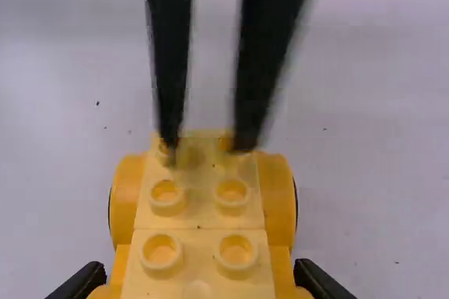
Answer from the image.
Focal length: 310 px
Compared with the fingertips, the yellow block @ (x=198, y=287) sits off to the side by 1 mm to the left.
